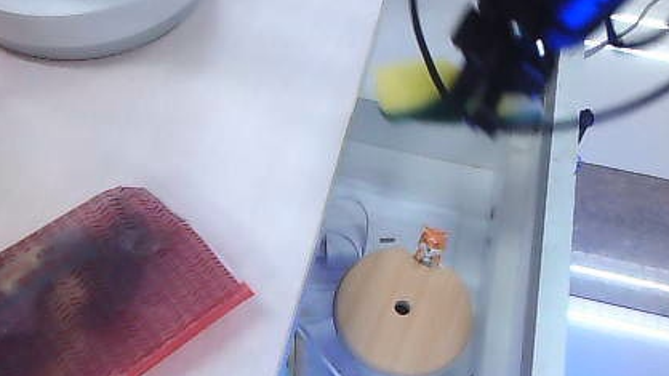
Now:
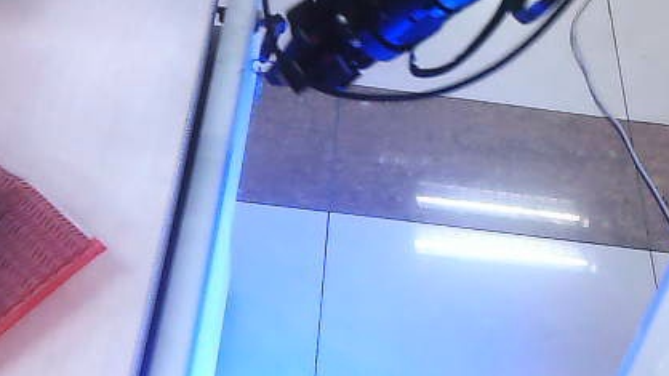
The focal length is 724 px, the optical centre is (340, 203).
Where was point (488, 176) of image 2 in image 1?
[615, 247]
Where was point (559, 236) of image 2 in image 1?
out of view
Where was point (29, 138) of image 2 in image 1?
[191, 181]
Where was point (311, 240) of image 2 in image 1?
hidden
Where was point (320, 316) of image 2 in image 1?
hidden
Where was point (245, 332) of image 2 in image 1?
out of view
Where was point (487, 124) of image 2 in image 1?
[617, 192]
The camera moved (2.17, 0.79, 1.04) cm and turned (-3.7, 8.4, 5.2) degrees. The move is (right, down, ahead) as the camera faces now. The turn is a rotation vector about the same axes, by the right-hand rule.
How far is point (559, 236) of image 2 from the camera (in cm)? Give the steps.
Same point in image 1: out of view, so can't triangulate
Depth by eye ≈ 136.7 cm
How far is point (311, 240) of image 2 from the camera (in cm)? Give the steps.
Same point in image 1: hidden, so can't triangulate
Depth by eye ≈ 129.0 cm
